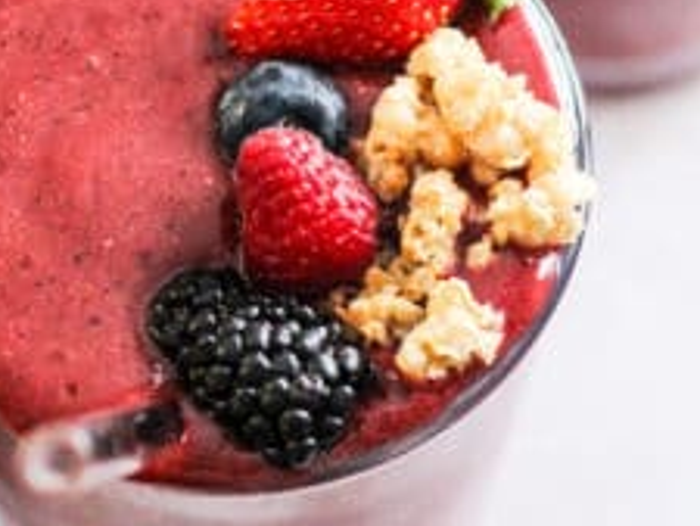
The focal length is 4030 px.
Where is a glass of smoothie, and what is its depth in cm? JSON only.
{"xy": [122, 216], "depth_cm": 47.4}
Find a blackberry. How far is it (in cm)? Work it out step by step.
Pixel: (262, 365)
Edge pixels: (157, 294), (350, 424)
Size in the image = sqrt((350 - 157)^2 + (424 - 294)^2) = 233 px
Physical size: about 2.6 cm
Depth = focal length * physical size / size in the image = 4030 * 2.6 / 233 = 45.0 cm
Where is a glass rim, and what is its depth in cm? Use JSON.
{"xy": [371, 455], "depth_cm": 45.7}
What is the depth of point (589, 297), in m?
0.591
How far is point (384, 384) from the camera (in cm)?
46.0
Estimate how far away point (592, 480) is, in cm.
57.8
